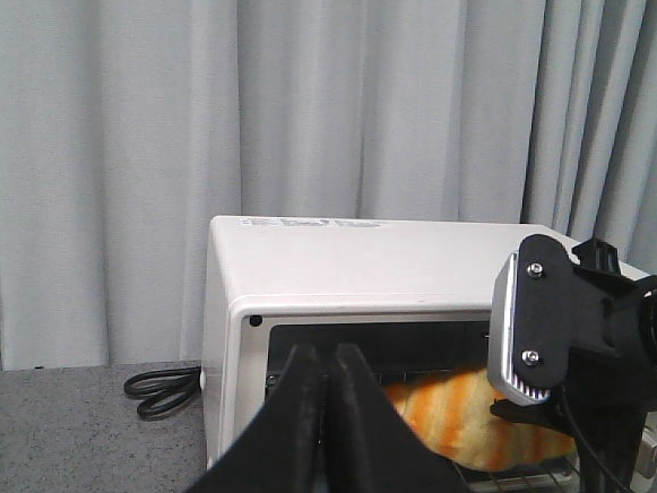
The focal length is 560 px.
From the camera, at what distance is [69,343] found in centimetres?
61.7

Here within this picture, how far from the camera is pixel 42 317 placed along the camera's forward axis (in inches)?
23.60

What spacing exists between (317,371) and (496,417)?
341mm

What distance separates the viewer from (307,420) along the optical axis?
8.3 centimetres

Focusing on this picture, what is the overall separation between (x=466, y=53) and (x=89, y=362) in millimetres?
569

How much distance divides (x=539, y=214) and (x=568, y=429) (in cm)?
51.3

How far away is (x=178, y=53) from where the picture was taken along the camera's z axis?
569 millimetres

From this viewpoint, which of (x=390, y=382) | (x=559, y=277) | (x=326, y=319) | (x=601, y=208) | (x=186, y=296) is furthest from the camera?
(x=601, y=208)

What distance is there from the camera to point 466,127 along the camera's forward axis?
27.90 inches

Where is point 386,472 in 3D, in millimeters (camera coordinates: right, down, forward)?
(7, 28, 70)

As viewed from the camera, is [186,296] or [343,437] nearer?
[343,437]

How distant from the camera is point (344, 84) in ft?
2.11

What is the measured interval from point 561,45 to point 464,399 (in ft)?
1.61

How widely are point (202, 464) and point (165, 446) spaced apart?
0.140 ft

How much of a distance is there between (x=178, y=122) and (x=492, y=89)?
0.39 m

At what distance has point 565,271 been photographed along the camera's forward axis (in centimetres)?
25.9

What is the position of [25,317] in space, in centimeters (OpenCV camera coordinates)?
(-31.9, 7.4, 59.4)

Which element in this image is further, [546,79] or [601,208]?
[601,208]

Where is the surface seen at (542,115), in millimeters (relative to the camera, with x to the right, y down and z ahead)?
(276, -169, 720)

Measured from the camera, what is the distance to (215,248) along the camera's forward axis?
0.44m

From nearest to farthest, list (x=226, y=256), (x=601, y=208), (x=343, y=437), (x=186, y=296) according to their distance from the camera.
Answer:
(x=343, y=437) < (x=226, y=256) < (x=186, y=296) < (x=601, y=208)

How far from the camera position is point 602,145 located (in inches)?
30.09

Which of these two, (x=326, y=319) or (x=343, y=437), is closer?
(x=343, y=437)
